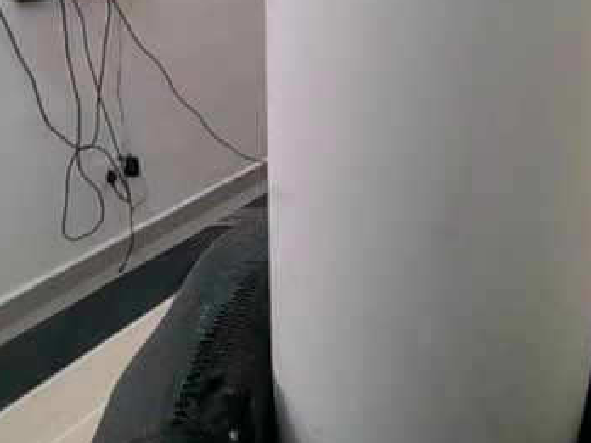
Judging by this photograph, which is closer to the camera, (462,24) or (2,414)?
(462,24)

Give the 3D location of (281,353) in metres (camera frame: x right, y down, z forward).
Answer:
(-0.001, 0.012, 0.065)

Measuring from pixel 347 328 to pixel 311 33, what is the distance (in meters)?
0.03

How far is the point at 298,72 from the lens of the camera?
0.06 m

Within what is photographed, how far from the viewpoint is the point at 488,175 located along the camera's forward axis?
0.05 meters

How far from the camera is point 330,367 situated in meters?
0.06

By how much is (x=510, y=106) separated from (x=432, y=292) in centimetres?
1.6

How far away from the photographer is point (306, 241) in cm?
5.9

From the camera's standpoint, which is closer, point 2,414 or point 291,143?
point 291,143

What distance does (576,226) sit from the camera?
0.06 m

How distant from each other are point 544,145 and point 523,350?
1.7cm

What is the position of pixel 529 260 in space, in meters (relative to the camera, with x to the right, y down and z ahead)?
(0.019, 0.003, 0.055)

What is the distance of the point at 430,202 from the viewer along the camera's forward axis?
5.5 centimetres

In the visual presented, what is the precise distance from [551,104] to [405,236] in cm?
1.6

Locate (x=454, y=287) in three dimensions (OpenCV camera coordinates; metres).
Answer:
(0.013, 0.005, 0.056)

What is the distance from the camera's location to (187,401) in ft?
0.20

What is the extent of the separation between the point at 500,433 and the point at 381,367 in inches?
0.47

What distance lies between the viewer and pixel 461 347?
57mm

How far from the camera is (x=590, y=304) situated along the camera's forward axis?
58 millimetres

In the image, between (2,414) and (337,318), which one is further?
(2,414)
